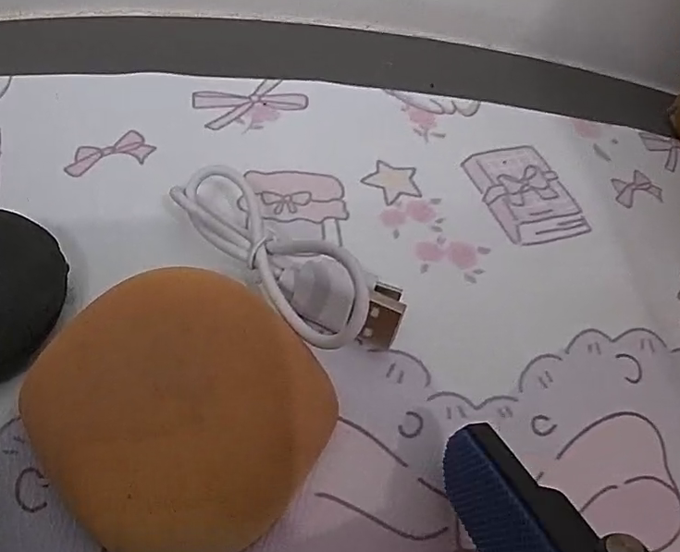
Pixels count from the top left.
* **camera range gap pixel 291,235 over the orange sponge puff located at 178,426:** 2.2 in
* **distance from camera to pixel 526,130:** 8.2 in
* **extra depth of pixel 403,93 over pixel 484,300:** 2.1 in
* **range offset pixel 554,38 behind the worktop located at 528,324:** 3.4 in
* **pixel 82,236 depth (from camera):** 5.9 in
* **dist the worktop located at 528,324 to the orange sponge puff located at 178,426:** 3.9 in
* **true distance pixel 291,235 to pixel 403,93:** 3.4 in
